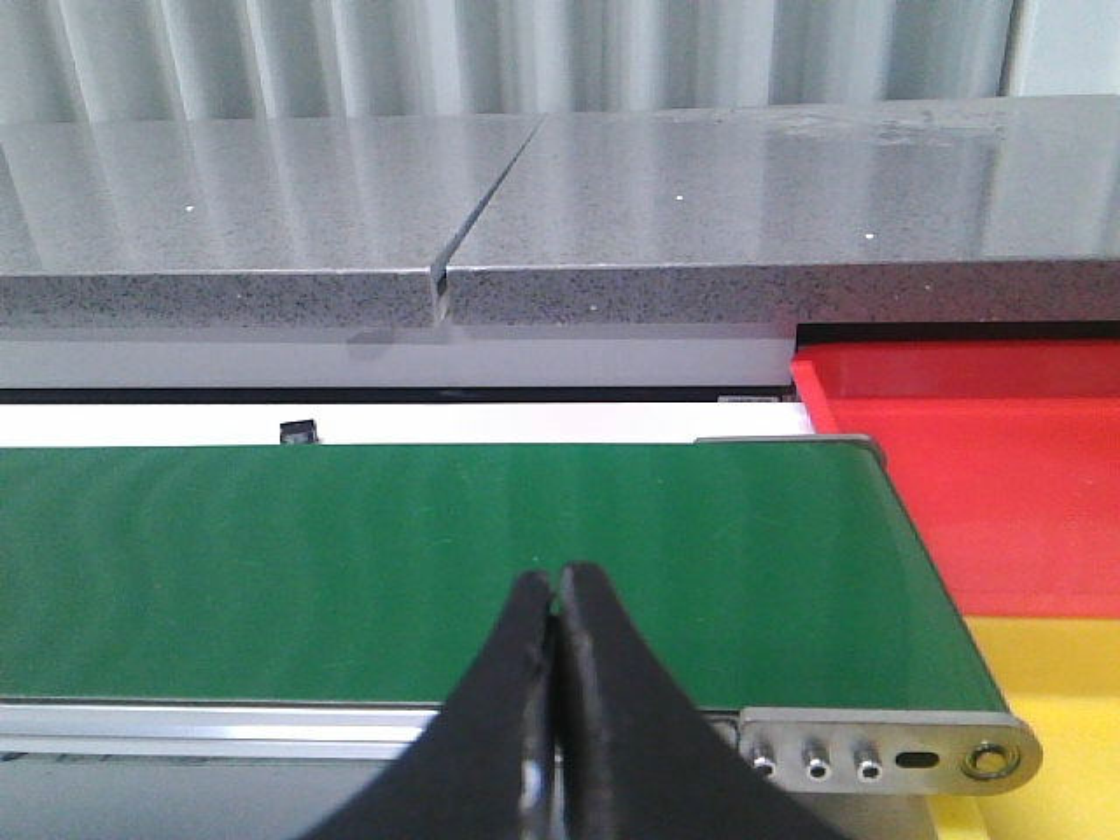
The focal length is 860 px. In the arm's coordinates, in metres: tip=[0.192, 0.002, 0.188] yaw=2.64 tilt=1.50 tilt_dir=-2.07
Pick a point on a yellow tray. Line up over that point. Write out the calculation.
Yellow tray: pixel (1056, 665)
Where the gripper would land: below the picture
Gap right in the picture ≈ 0.168 m
Gap up in the picture ≈ 0.163 m
Picture right, in the arm's axes = (cos(yaw), sin(yaw)) = (cos(2.64), sin(2.64)) = (-0.877, 0.481)
Picture up, in the arm's axes = (-sin(yaw), cos(yaw)) = (-0.481, -0.877)
Move = gap right * picture right + gap up * picture up = 0.168 * (-0.877, 0.481) + 0.163 * (-0.481, -0.877) = (-0.226, -0.062) m
Target = tip + move = (0.192, 0.002) + (-0.226, -0.062) = (-0.034, -0.060) m
Distance to move = sqrt((-0.226)^2 + (-0.062)^2) = 0.234 m
Lined up before the move (within 0.02 m)? 0.234 >= 0.02, so no
